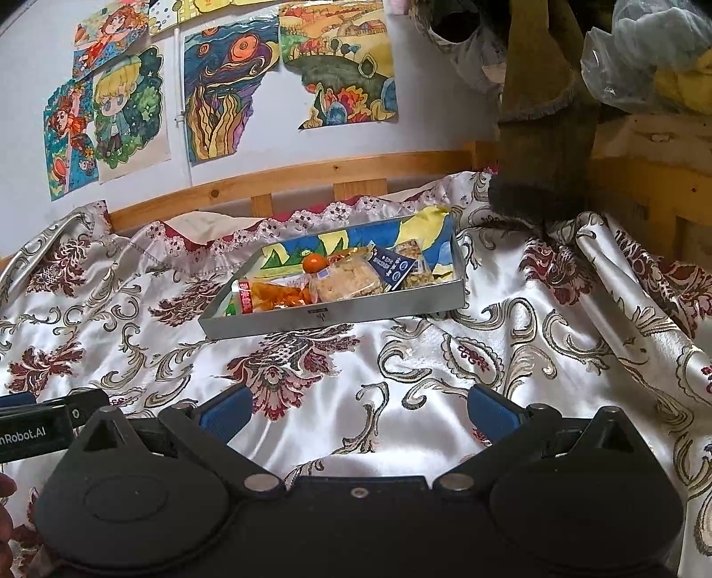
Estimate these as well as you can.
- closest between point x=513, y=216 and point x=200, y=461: point x=200, y=461
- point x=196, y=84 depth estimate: 24.4 in
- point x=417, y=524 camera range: 1.8 in
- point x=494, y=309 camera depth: 14.2 in
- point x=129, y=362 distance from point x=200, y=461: 17.0 in
